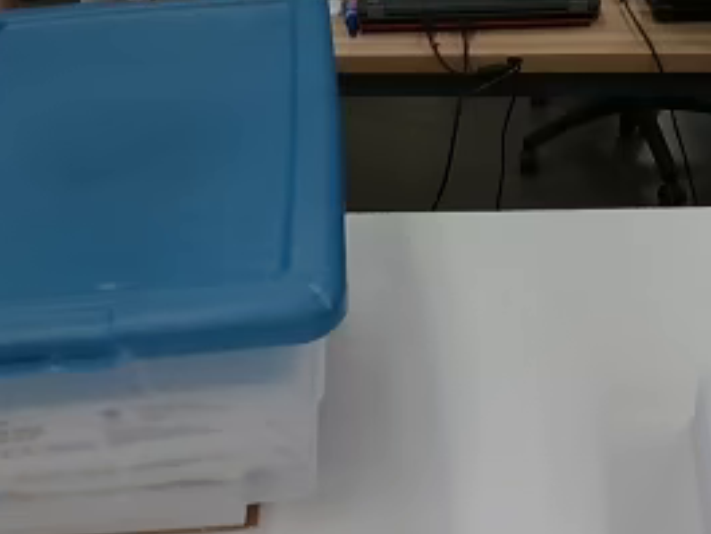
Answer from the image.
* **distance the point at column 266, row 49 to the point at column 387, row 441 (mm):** 289
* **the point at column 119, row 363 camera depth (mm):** 367
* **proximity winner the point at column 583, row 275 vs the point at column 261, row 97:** point at column 261, row 97
